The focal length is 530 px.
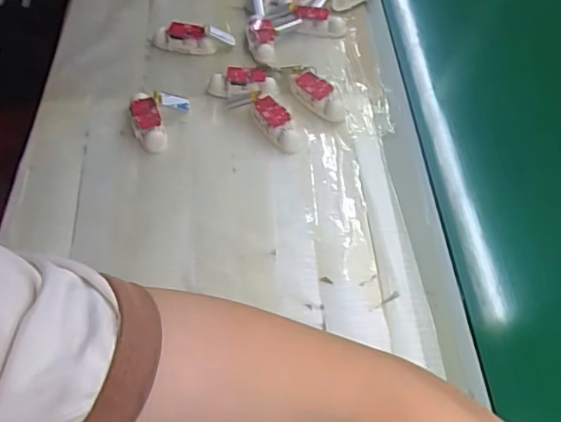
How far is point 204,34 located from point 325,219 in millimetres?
253

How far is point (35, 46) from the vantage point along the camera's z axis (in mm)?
838

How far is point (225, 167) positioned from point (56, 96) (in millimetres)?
193

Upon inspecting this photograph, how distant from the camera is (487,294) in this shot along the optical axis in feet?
1.30

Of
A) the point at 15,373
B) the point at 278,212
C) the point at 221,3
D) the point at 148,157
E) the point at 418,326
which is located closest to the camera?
the point at 15,373

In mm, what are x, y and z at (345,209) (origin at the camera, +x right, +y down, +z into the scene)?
(53, -2, 429)

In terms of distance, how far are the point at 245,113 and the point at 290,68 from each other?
2.60 inches

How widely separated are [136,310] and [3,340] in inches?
1.77

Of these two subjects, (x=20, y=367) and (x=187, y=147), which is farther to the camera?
(x=187, y=147)

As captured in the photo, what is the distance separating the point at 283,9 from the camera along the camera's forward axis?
1.916 ft

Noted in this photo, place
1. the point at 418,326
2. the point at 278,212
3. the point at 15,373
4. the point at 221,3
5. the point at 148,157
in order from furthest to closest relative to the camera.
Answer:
the point at 221,3, the point at 148,157, the point at 278,212, the point at 418,326, the point at 15,373

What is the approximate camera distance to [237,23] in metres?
0.60

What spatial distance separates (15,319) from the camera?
178 mm

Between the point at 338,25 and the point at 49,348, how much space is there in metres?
0.48

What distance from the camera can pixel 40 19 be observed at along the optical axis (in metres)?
0.81

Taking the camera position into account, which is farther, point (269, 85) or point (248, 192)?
point (269, 85)

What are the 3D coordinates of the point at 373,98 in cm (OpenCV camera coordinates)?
(8.7, -10.5, 50.0)

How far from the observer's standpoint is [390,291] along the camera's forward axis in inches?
15.04

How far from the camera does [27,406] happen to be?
0.17 m

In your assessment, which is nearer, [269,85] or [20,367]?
[20,367]

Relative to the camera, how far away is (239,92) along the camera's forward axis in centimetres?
49.4

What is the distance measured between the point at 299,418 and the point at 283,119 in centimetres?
30.0

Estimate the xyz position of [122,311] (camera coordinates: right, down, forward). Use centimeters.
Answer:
(-5.9, 3.7, 19.8)
